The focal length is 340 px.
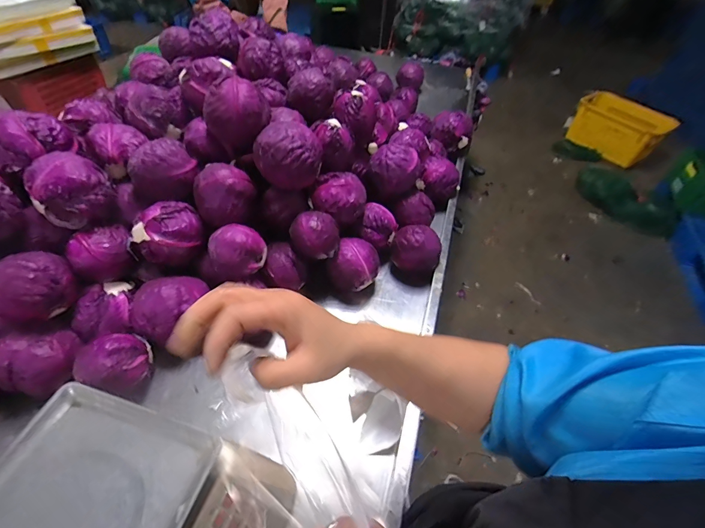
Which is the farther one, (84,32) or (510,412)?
(84,32)

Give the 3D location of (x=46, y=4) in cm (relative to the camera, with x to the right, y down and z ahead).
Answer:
(-163.2, -138.6, 183.6)

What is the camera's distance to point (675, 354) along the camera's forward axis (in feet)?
0.80

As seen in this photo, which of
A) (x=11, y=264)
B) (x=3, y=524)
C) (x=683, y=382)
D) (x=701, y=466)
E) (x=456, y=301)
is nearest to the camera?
(x=701, y=466)

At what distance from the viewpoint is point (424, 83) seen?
1419 millimetres

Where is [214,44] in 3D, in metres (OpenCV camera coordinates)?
(-0.324, -0.518, 0.811)

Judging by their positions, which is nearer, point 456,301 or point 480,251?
point 456,301

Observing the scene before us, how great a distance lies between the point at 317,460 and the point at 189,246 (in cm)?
39.8

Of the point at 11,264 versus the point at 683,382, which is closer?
the point at 683,382

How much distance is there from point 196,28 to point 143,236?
1.797 feet

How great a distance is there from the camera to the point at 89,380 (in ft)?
1.64

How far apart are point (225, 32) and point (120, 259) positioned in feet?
1.96

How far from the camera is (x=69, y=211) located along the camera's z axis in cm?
54.6

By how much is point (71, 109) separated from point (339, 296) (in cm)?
63.4

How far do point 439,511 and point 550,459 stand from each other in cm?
31.3

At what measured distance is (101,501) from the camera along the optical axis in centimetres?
39.9

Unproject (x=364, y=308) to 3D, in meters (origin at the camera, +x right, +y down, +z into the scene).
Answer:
(0.025, 0.094, 0.728)

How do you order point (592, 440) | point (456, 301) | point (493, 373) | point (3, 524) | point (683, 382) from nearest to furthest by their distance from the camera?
point (683, 382), point (592, 440), point (493, 373), point (3, 524), point (456, 301)

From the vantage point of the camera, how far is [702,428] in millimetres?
182

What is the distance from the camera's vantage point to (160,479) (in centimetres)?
41.2

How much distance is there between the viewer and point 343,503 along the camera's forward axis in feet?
1.52

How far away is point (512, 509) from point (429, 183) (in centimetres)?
74.2

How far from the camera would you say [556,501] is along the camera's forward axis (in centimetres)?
21.6
